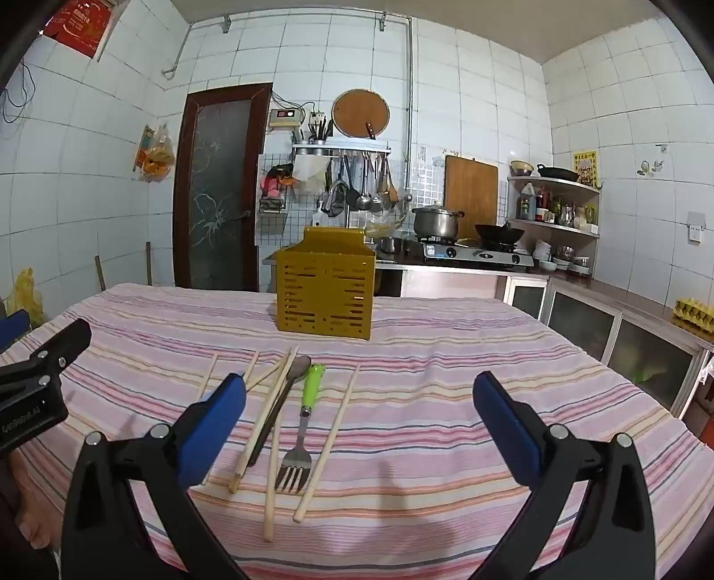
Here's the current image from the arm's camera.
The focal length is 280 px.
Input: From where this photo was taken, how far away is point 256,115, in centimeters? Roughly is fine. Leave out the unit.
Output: 144
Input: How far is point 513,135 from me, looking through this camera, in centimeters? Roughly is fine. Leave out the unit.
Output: 164
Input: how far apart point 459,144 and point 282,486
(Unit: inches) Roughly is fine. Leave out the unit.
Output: 80
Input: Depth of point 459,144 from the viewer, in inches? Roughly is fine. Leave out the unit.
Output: 64
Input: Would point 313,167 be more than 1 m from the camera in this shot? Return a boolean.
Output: true
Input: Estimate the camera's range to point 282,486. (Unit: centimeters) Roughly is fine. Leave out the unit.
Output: 16
